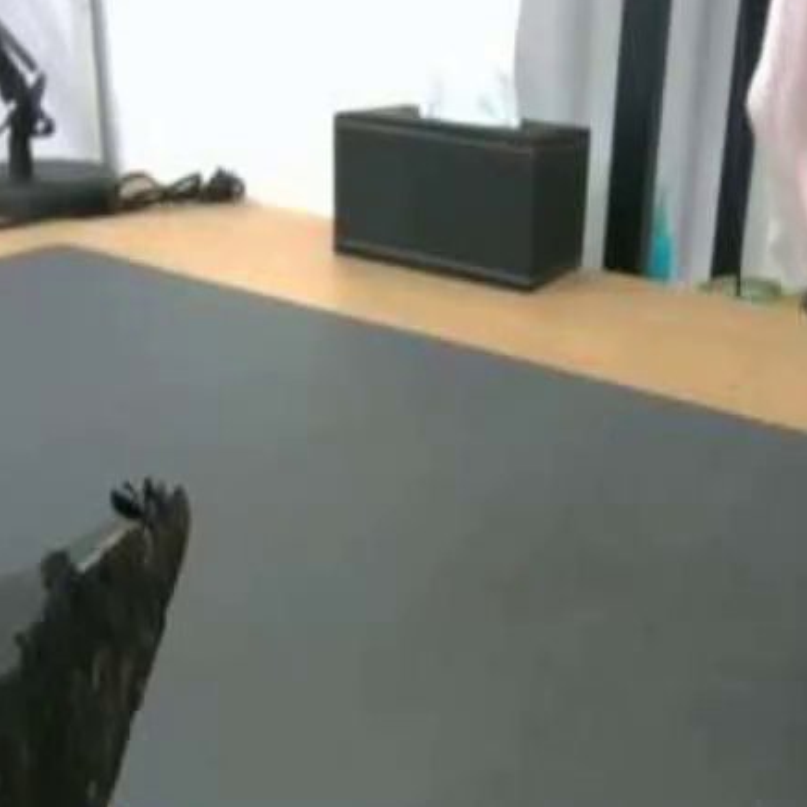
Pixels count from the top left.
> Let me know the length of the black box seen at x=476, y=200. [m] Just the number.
0.223
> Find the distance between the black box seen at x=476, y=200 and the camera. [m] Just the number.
0.753
